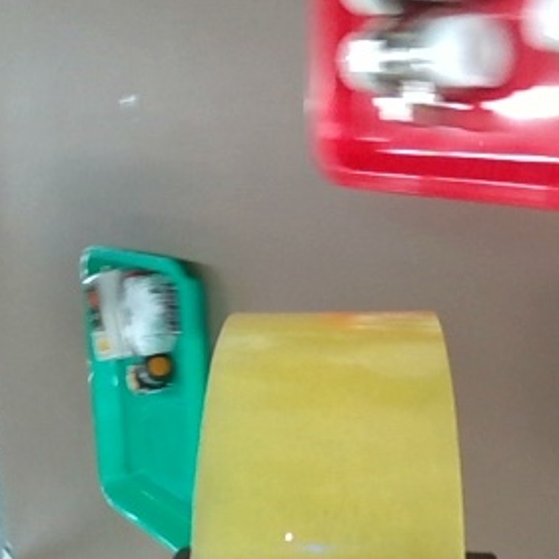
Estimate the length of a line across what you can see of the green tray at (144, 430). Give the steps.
Real size ≈ 32.4 cm
Edge pixels: (141, 255), (160, 540)
Size in pixels = √((160 − 141)² + (540 − 255)²) = 286 px
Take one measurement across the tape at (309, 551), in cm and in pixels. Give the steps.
Real size ≈ 4.6 cm
Edge pixels: (191, 553), (463, 550)
Size in pixels = √((463 − 191)² + (553 − 550)²) = 272 px
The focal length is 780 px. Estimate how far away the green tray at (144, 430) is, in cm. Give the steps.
Distance = focal length × real size ÷ size in pixels = 780 × 32.4 ÷ 286 = 88.4 cm
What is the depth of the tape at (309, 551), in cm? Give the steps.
Distance = focal length × real size ÷ size in pixels = 780 × 4.6 ÷ 272 = 13.2 cm
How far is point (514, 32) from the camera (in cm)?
46.0
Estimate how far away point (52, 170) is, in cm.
105.7
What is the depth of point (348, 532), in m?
0.130
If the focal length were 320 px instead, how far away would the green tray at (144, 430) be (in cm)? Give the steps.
Distance = focal length × real size ÷ size in pixels = 320 × 32.4 ÷ 286 = 36.3 cm
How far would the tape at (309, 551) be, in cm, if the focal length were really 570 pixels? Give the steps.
Distance = focal length × real size ÷ size in pixels = 570 × 4.6 ÷ 272 = 9.6 cm
